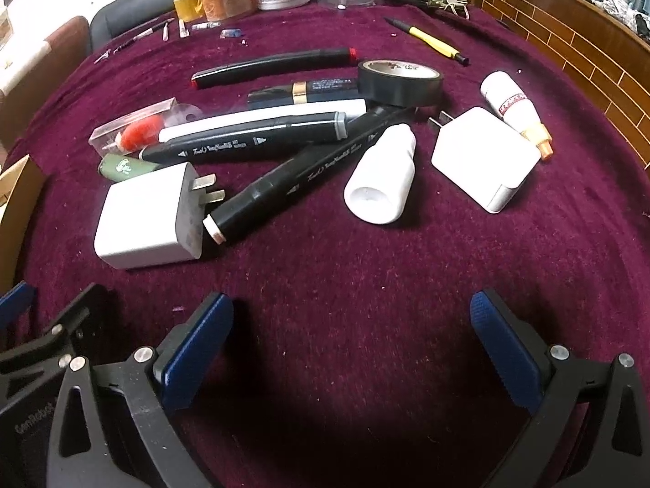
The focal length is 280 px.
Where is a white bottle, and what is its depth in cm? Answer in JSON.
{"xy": [383, 182], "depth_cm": 12.1}
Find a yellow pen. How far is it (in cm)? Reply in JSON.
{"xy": [429, 40], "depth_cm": 24.0}
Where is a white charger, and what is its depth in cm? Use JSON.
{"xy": [146, 223], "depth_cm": 10.7}
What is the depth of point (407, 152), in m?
0.136
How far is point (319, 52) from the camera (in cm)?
20.9
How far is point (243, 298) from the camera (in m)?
0.115
